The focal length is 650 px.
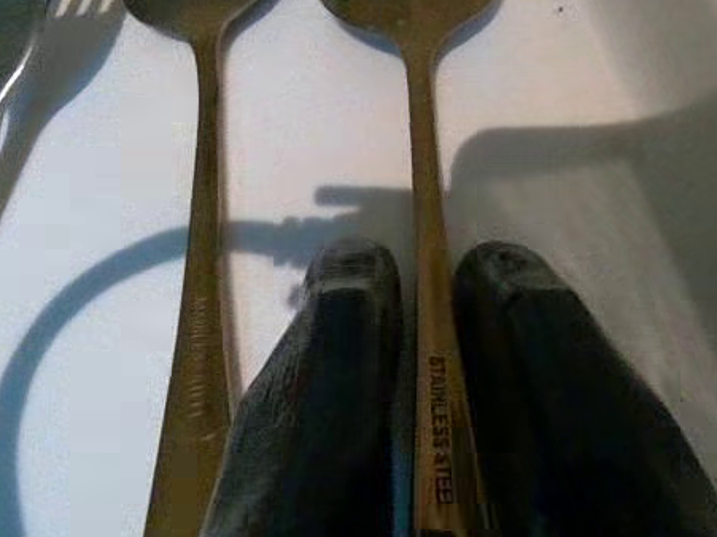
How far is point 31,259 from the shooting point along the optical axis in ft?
0.390

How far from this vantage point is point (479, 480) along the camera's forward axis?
7.7 cm

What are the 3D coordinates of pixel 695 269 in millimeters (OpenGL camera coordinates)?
(50, 0, -94)

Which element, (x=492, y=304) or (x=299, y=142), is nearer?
(x=492, y=304)

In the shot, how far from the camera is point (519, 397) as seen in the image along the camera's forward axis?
0.068m

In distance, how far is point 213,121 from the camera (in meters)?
0.122

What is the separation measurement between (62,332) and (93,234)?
1.9cm

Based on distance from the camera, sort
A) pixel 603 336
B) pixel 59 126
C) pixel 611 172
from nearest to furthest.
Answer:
1. pixel 603 336
2. pixel 611 172
3. pixel 59 126

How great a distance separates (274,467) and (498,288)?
0.037 meters

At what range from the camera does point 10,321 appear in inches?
4.49

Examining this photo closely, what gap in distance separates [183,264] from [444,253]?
0.145ft

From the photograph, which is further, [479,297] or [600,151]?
[600,151]

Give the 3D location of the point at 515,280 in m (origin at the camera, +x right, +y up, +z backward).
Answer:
(0.021, -0.001, -0.084)

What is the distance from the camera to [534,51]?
11.7 centimetres

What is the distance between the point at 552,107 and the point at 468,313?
4.7 cm

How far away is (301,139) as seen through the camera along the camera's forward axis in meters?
0.119

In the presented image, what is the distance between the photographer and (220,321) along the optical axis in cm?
10.6

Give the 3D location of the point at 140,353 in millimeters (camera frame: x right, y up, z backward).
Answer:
(-35, -14, -106)

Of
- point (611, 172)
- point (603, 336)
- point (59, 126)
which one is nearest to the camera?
point (603, 336)

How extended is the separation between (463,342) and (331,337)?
0.91 inches

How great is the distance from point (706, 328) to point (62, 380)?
3.91 inches

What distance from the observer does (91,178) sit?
12.4 centimetres
